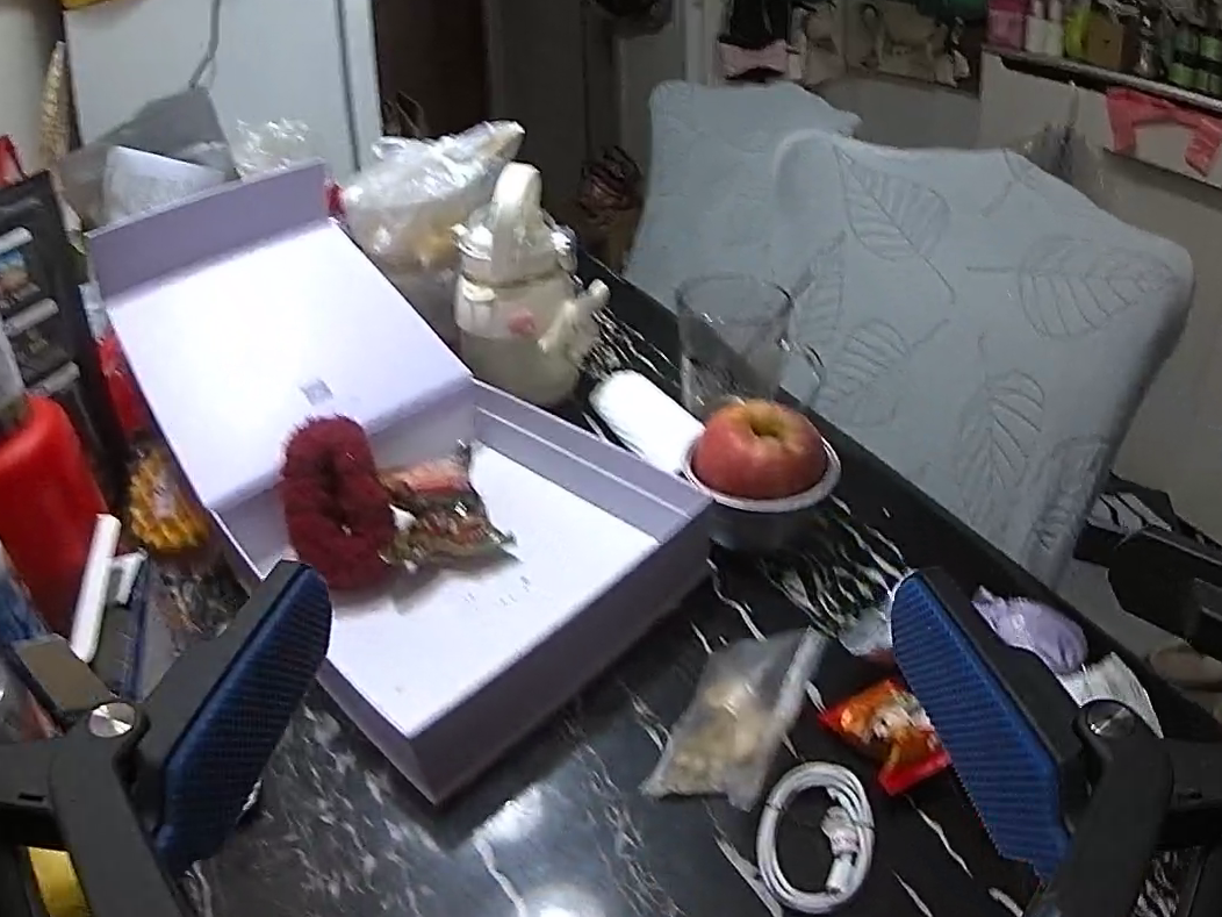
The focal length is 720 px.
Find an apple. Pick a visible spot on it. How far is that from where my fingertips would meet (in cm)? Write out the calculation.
Where the fingertips would meet: pixel (603, 551), depth ≈ 13.1 cm
Apple: pixel (759, 451), depth ≈ 39.9 cm
Ahead = object depth − fingertip depth = 39.9 − 13.1 = 26.8 cm
Right of the fingertips ≈ 8.8 cm
Down from the fingertips ≈ 1.4 cm
Distance = √(ahead² + right² + down²) = √(26.8² + 8.8² + 1.4²) = 28.2 cm
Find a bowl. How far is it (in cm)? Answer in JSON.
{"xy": [746, 524], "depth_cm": 40.7}
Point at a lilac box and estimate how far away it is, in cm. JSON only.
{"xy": [249, 315], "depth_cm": 49.5}
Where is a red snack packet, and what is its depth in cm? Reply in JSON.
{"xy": [882, 718], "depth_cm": 28.5}
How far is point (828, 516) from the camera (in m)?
0.460
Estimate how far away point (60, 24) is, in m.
0.906
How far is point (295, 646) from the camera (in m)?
0.096
